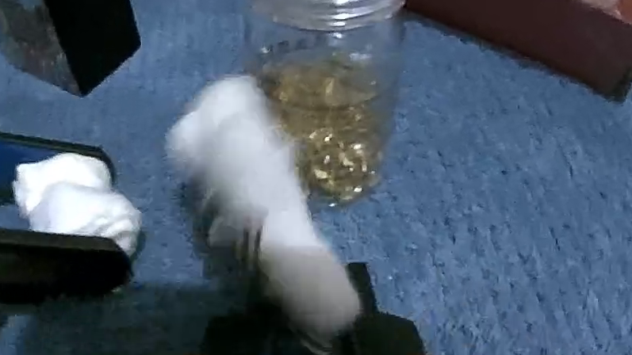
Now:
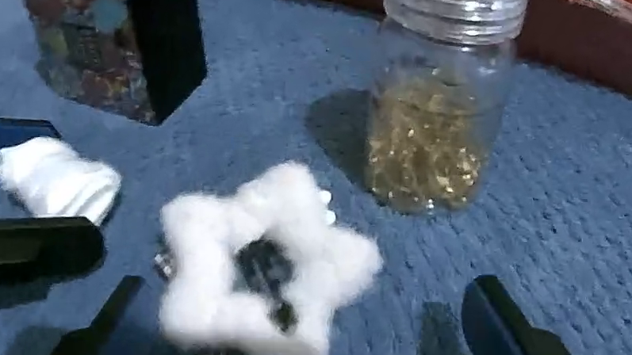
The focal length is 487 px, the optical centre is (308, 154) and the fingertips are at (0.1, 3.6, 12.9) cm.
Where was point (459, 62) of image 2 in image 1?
[332, 47]
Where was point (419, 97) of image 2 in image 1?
[308, 81]
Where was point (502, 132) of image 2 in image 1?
[421, 122]
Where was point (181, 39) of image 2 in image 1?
[105, 14]
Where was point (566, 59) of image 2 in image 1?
[524, 43]
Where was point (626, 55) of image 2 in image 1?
[588, 43]
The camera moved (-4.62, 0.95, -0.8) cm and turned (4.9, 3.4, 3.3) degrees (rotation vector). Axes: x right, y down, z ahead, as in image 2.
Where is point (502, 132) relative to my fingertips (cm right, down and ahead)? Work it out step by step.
Same point in image 1: (421, 122)
Lens distortion: too large to triangulate
Estimated depth ≈ 18.5 cm
Right of the camera ≈ 7.8 cm
Down from the camera ≈ -0.9 cm
Offset = (right, down, depth) − fingertips = (7.8, -0.9, 18.5) − (0.1, 3.6, 12.9) = (7.7, -4.5, 5.6) cm
Would the fingertips close on that exact spot? no
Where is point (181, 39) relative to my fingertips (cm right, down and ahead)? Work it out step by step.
Same point in image 1: (105, 14)
Lens distortion: too large to triangulate
Estimated depth ≈ 18.9 cm
Right of the camera ≈ -5.1 cm
Down from the camera ≈ -4.7 cm
Offset = (right, down, depth) − fingertips = (-5.1, -4.7, 18.9) − (0.1, 3.6, 12.9) = (-5.2, -8.3, 6.0) cm
Would the fingertips close on that exact spot? no
